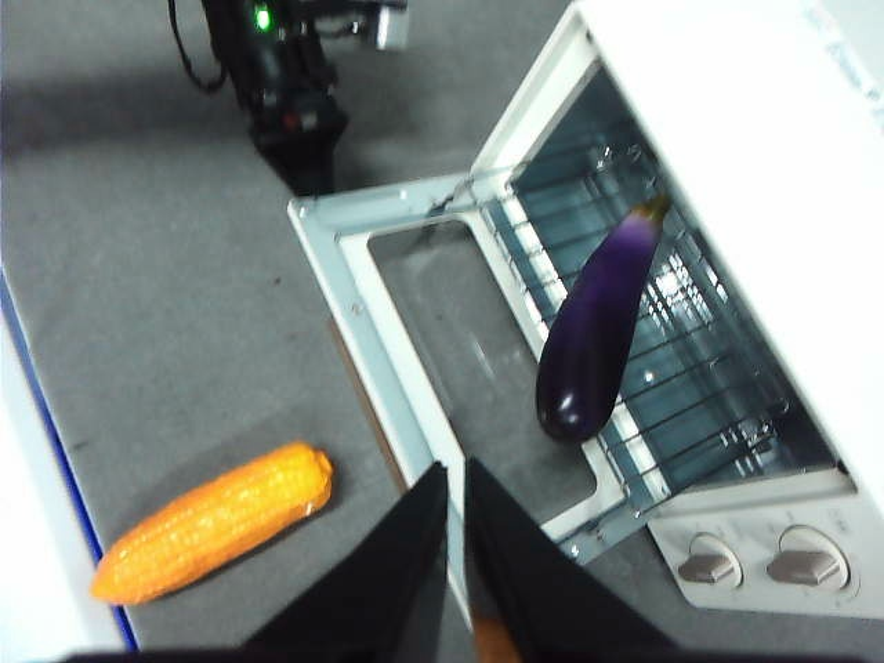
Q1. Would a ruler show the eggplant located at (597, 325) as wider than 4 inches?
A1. No

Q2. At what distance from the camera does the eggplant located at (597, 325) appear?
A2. Around 38.1 centimetres

